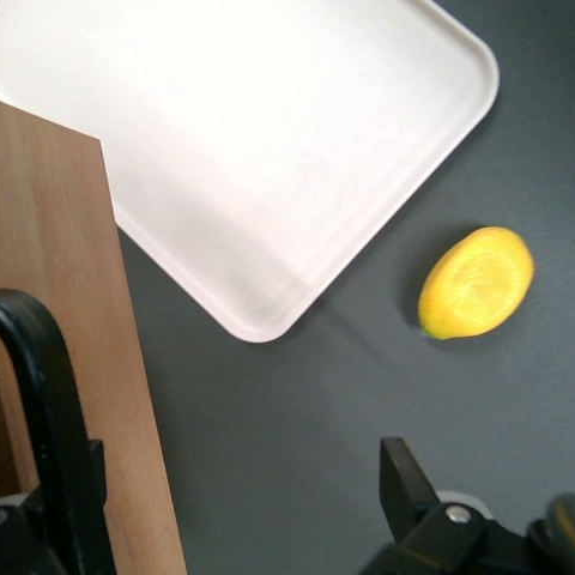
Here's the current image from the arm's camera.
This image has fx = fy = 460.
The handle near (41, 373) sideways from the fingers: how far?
Left by 0.042 meters
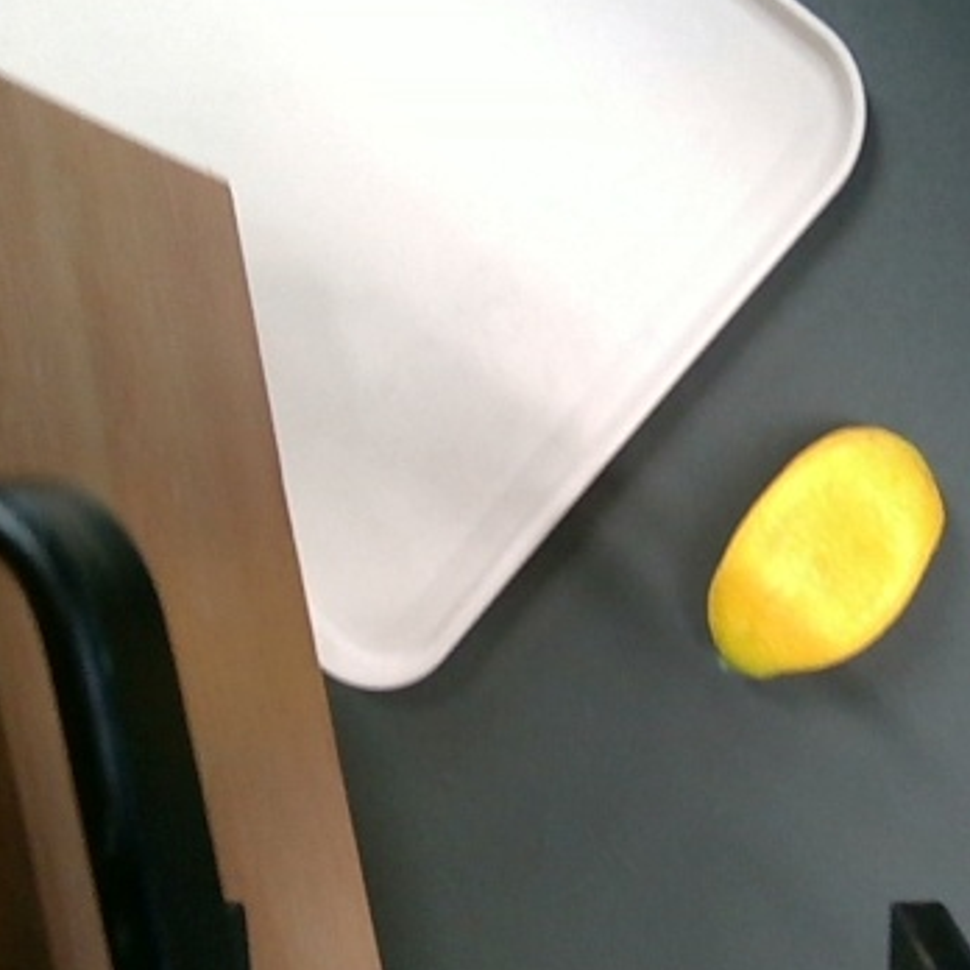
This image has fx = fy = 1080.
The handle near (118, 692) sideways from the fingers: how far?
Left by 0.042 meters
